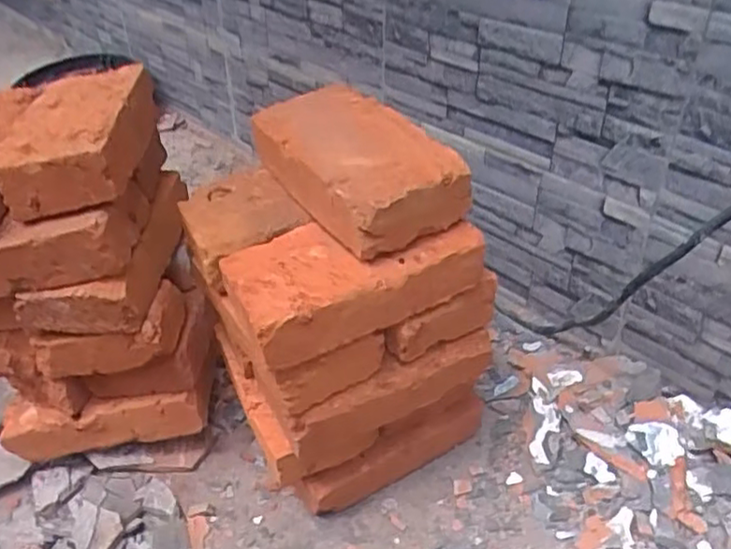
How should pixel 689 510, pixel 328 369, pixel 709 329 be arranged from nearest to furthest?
pixel 328 369 < pixel 689 510 < pixel 709 329

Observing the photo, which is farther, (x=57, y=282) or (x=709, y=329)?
(x=709, y=329)

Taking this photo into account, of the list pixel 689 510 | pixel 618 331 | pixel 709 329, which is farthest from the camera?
pixel 618 331

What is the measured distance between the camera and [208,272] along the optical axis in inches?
22.37

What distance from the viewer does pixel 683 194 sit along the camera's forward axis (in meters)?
0.655

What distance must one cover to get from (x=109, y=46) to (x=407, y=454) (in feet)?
4.133

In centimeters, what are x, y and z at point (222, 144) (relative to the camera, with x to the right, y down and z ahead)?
(-27.8, -25.1, 130.7)

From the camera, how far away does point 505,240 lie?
86.3 centimetres

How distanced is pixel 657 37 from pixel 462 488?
0.462 m

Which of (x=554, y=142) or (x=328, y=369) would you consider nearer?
(x=328, y=369)

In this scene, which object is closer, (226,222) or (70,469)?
(226,222)

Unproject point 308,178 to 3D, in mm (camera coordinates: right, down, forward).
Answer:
(-46, -78, 548)

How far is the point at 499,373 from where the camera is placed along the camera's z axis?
2.586 feet

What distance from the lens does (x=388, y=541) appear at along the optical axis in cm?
62.1

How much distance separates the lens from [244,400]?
629 millimetres

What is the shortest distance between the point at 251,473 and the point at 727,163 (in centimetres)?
54.2

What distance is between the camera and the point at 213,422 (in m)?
0.738

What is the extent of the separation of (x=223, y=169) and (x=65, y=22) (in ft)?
2.643

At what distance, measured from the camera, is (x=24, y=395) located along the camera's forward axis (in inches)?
26.91

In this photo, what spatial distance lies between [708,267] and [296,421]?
0.430 meters

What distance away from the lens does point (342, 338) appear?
1.697 ft

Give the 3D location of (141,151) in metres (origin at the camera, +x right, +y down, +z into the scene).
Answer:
(-0.209, -0.115, 0.629)

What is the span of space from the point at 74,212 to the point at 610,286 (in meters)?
0.564
